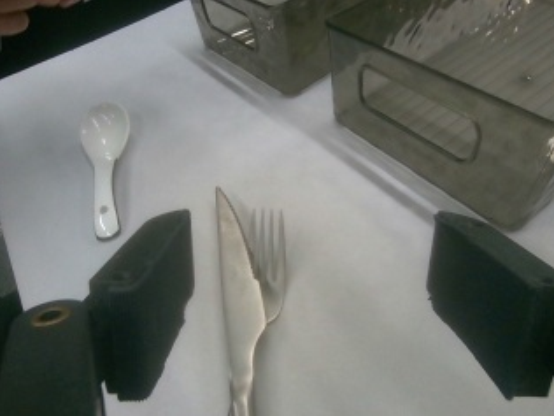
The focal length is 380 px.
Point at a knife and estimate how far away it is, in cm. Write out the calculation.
Pixel: (242, 288)
Endpoints: (223, 304), (262, 301)
Span in the image = sqrt((262 - 223)^2 + (304 - 301)^2) = 39 px
Actual span: about 2.0 cm
Depth = focal length * actual span / span in the image = 380 * 2.0 / 39 = 19.5 cm
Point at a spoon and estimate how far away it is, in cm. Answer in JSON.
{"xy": [106, 125], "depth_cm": 32.0}
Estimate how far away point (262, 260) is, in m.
0.226
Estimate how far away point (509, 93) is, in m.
0.279
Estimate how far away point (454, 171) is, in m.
0.215
